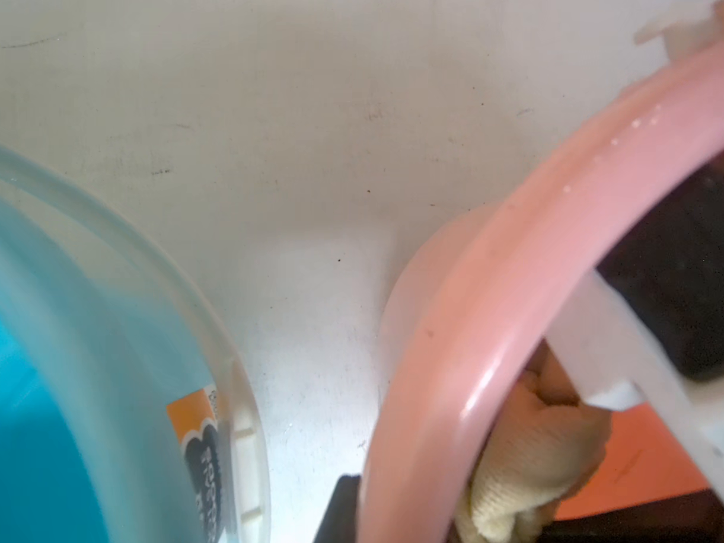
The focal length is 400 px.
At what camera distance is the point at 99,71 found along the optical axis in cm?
26.7

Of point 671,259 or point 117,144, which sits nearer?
point 671,259

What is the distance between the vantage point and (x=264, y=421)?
9.85 inches

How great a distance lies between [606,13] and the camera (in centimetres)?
30.2

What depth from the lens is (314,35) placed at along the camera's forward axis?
282 mm

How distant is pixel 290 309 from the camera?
0.259 m

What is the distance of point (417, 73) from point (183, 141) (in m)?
0.166

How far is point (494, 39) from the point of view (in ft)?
0.960

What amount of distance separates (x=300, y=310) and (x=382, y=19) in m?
0.204

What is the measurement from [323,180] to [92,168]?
142 mm

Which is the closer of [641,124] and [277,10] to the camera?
[641,124]

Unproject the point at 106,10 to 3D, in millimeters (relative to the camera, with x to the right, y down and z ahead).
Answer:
(-166, -160, 272)

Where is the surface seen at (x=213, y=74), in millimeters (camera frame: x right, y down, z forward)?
(-98, -123, 273)

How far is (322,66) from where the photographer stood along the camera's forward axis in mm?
280

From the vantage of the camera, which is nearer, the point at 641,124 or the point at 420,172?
the point at 641,124

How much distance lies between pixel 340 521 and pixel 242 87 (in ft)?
0.874

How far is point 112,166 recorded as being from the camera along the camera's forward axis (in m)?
0.261
